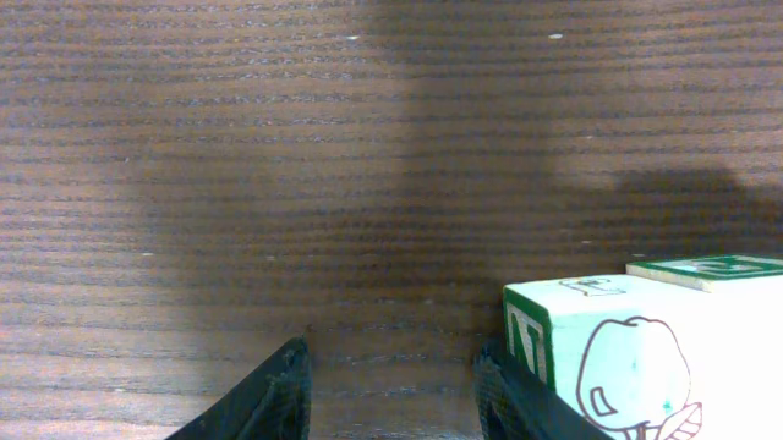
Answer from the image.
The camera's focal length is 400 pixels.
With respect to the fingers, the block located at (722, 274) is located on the right.
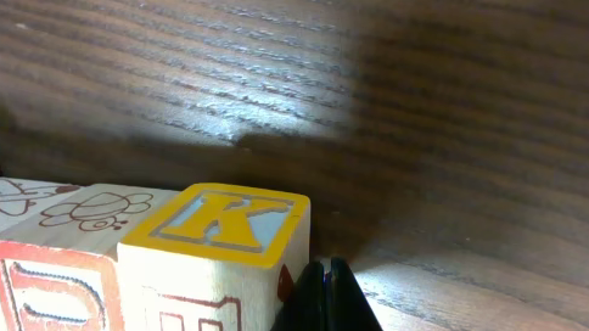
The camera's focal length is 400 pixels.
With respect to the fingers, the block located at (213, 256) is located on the left.
